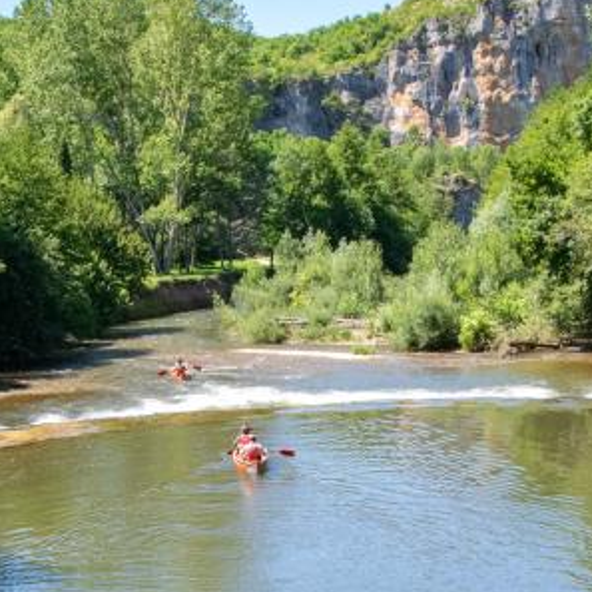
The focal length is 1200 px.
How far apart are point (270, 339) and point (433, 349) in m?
8.77

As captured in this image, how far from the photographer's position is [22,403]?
41934 millimetres

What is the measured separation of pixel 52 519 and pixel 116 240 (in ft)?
143

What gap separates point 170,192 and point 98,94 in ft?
24.9

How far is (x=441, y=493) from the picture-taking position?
28031mm

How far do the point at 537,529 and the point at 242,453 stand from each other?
835cm

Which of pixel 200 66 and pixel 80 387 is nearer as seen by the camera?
pixel 80 387

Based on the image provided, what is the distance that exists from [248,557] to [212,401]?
18.4 m

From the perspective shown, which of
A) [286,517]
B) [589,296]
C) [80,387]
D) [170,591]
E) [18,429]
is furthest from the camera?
[589,296]

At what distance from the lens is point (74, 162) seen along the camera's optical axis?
78386mm

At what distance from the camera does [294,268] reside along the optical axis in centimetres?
7093

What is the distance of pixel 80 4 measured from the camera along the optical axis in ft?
252

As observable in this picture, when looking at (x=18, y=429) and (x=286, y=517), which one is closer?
(x=286, y=517)

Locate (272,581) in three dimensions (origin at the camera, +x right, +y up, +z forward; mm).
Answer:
(-433, -5217, 21672)

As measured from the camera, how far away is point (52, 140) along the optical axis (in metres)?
76.8

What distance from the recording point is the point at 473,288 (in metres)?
58.1

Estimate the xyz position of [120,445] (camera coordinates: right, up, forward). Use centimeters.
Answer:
(-500, -425, 3396)

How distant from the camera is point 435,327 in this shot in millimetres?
54378

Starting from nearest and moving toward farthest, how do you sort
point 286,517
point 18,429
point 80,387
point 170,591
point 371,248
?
1. point 170,591
2. point 286,517
3. point 18,429
4. point 80,387
5. point 371,248

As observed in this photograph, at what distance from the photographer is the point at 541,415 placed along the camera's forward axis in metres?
38.2

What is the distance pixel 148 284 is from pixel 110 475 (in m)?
46.5

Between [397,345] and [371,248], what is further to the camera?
[371,248]

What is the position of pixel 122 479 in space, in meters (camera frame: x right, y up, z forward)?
(-4.33, -4.57, 29.65)
